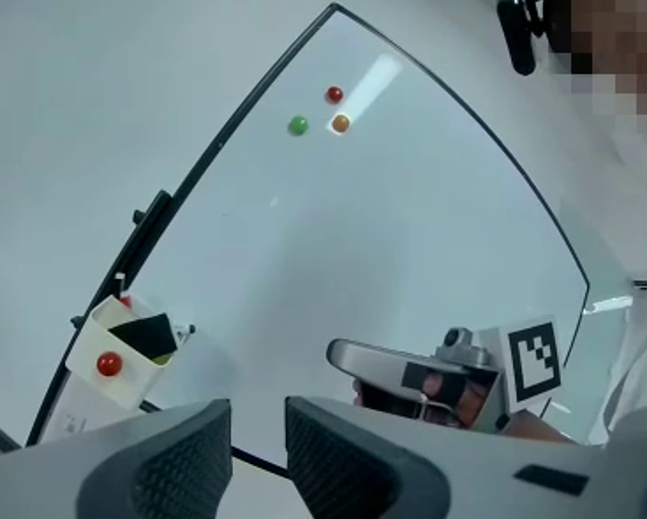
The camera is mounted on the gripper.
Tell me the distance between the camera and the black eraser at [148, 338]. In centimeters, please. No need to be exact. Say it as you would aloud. twenty-seven centimetres
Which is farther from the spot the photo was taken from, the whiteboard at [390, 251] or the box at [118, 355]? the whiteboard
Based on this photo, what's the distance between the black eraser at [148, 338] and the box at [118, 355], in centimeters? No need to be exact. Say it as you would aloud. four centimetres
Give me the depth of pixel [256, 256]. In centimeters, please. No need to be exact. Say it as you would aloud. forty-one centimetres
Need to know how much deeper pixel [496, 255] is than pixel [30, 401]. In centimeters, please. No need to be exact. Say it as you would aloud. thirty-five centimetres
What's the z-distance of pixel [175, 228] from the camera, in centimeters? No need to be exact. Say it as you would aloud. thirty-seven centimetres
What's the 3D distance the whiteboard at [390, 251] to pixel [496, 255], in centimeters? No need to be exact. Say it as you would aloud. thirty centimetres
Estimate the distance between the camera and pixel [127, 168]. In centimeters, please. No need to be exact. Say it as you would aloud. thirty-four centimetres
